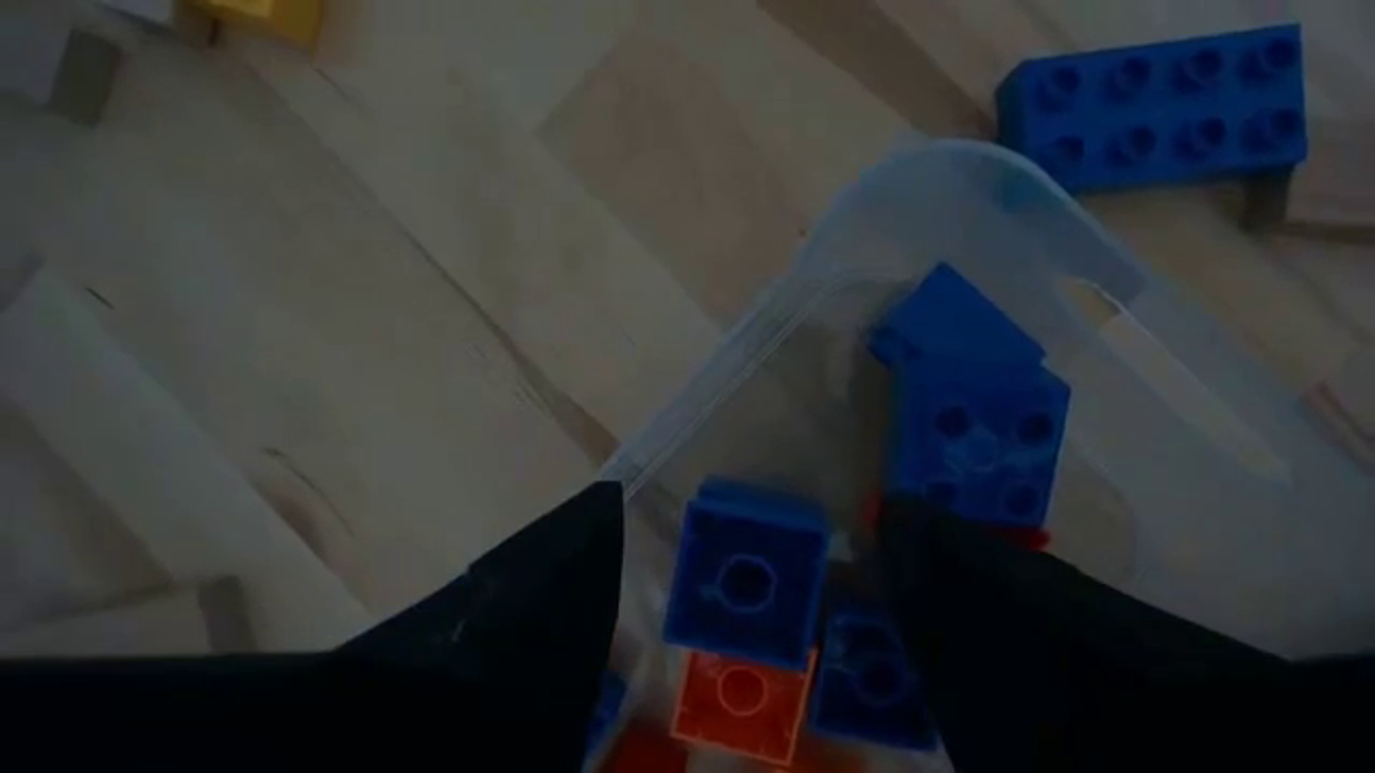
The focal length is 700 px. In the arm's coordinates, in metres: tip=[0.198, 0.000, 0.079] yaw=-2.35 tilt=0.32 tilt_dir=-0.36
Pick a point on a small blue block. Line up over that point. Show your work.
Small blue block: at (757, 533)
Going straight down, the gripper lands at: (773, 434)
Offset right in the image ≈ -0.002 m
Offset up in the image ≈ -0.016 m
Image right, in the arm's axes = (cos(yaw), sin(yaw)) = (cos(-2.35), sin(-2.35)) = (-0.703, -0.711)
Image up, in the arm's axes = (-sin(yaw), cos(yaw)) = (0.711, -0.703)
Move = offset right × image right + offset up × image up = -0.002 × (-0.703, -0.711) + (-0.016) × (0.711, -0.703) = (-0.010, 0.013) m
New position = tip + move = (0.198, 0.000) + (-0.010, 0.013) = (0.188, 0.013) m
Distance to move = √((-0.010)² + 0.013²) = 0.016 m
Lined up to begin with (within 0.02 m)? 0.016 < 0.02, so yes
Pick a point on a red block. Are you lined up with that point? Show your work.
Red block: at (742, 698)
Going straight down, the gripper lands at: (773, 434)
Offset right in the image ≈ -0.006 m
Offset up in the image ≈ -0.065 m
Image right, in the arm's axes = (cos(yaw), sin(yaw)) = (cos(-2.35), sin(-2.35)) = (-0.703, -0.711)
Image up, in the arm's axes = (-sin(yaw), cos(yaw)) = (0.711, -0.703)
Move = offset right × image right + offset up × image up = -0.006 × (-0.703, -0.711) + (-0.065) × (0.711, -0.703) = (-0.042, 0.050) m
New position = tip + move = (0.198, 0.000) + (-0.042, 0.050) = (0.156, 0.050) m
Distance to move = √((-0.042)² + 0.050²) = 0.065 m
Lined up (within 0.02 m)? 0.065 ≥ 0.02, so no
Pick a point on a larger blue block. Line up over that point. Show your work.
Larger blue block: at (1176, 110)
Going straight down, the gripper lands at: (773, 434)
Offset right in the image ≈ 0.097 m
Offset up in the image ≈ 0.082 m
Image right, in the arm's axes = (cos(yaw), sin(yaw)) = (cos(-2.35), sin(-2.35)) = (-0.703, -0.711)
Image up, in the arm's axes = (-sin(yaw), cos(yaw)) = (0.711, -0.703)
Move = offset right × image right + offset up × image up = 0.097 × (-0.703, -0.711) + 0.082 × (0.711, -0.703) = (-0.010, -0.127) m
New position = tip + move = (0.198, 0.000) + (-0.010, -0.127) = (0.188, -0.127) m
Distance to move = √((-0.010)² + (-0.127)²) = 0.127 m
Lined up to begin with (within 0.02 m)? 0.127 ≥ 0.02, so no
